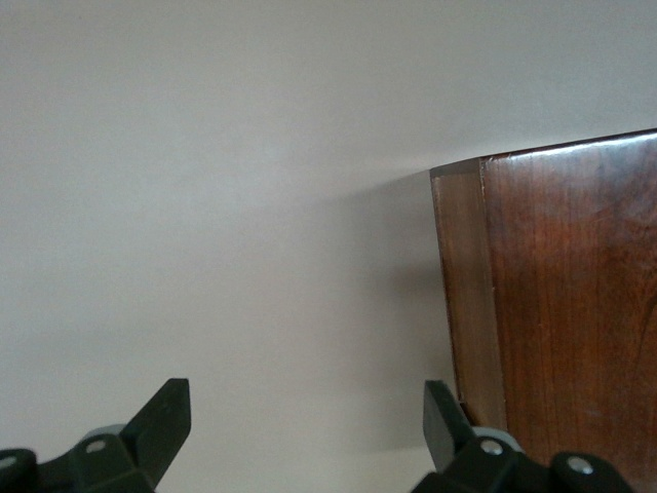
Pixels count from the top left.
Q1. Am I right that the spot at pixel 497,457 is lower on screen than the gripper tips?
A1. yes

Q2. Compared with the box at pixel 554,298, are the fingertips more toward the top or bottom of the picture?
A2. bottom

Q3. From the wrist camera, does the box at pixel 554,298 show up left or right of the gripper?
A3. right

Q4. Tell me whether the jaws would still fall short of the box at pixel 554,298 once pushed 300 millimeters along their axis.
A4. no

